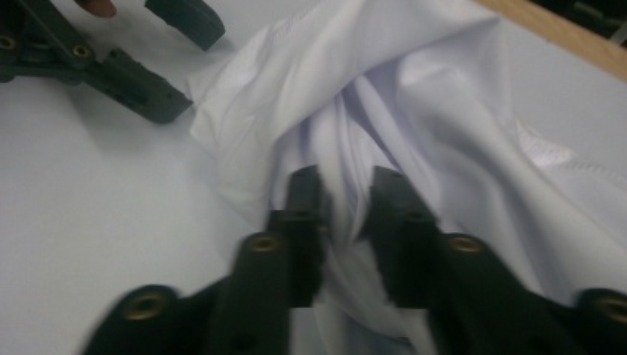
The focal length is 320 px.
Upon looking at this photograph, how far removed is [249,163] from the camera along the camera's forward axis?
127 millimetres

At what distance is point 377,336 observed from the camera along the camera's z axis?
10.0cm

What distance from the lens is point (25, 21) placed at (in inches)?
4.80

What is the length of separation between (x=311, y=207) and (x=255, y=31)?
176 mm

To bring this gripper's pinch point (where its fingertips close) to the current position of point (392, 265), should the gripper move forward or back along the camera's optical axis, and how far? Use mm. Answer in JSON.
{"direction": "back", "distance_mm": 33}

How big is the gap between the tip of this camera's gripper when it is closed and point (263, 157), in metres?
0.034

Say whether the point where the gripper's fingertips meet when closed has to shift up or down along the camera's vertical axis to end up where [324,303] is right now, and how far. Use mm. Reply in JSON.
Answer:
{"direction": "down", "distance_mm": 32}

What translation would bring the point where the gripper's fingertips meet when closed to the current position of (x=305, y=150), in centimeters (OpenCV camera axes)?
(-1.2, -1.9, 1.5)

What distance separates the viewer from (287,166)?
0.414 feet

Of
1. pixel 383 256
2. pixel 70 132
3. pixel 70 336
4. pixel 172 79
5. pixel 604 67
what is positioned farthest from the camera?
pixel 604 67

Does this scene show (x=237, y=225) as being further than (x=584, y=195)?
No

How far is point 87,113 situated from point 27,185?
0.046 m

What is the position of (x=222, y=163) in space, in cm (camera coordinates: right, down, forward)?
(-3.7, -0.6, 13.1)

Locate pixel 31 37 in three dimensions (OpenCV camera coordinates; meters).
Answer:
(-0.110, -0.055, 0.125)

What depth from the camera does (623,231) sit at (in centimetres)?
14.8

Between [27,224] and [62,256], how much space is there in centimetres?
2.3

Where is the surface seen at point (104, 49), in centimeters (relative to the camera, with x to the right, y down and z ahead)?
(-12.6, -7.8, 19.3)

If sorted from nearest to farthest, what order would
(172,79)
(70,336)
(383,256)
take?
(383,256) < (70,336) < (172,79)

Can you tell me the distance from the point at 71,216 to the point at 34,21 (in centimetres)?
7.7

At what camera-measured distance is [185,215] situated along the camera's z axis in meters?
0.139

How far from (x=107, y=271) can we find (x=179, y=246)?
27mm

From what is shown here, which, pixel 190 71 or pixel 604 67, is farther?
pixel 604 67

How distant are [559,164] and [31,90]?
28.2 cm

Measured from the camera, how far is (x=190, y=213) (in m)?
0.139

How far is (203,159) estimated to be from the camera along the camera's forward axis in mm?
156

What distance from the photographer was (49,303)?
115 mm

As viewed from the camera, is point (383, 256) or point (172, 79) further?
point (172, 79)
